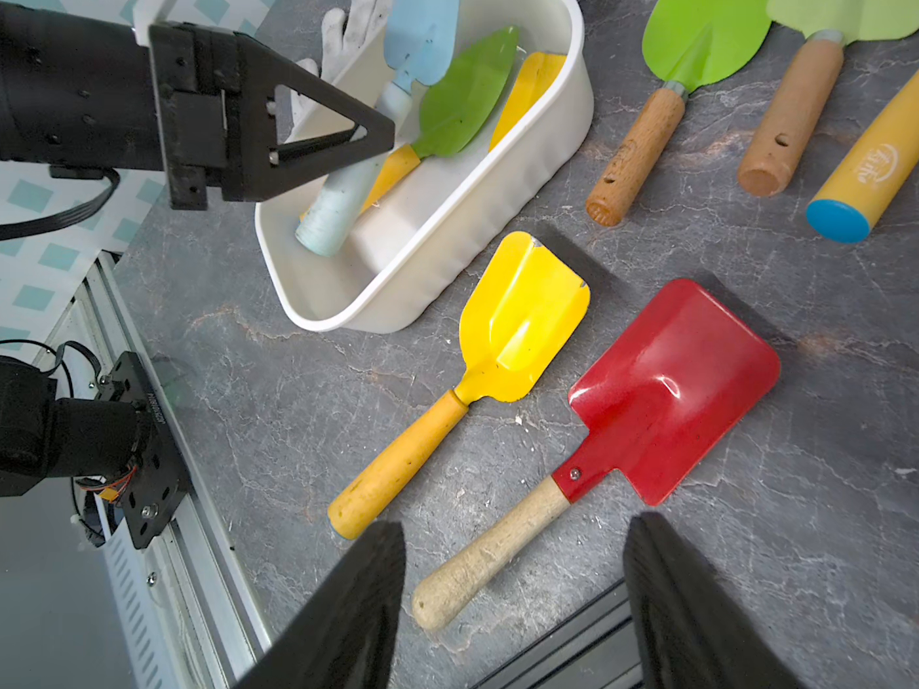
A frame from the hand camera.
Query: Keeping the gripper fixed, does the red shovel at (x=687, y=368) need to slide rightward to come in line with it? Format: JSON
Result: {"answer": false}
Query: Someone wants to drag the yellow shovel at (x=526, y=308) to the red shovel at (x=687, y=368). Do they drag it right or left in the picture? Format: JSON
Result: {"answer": "right"}
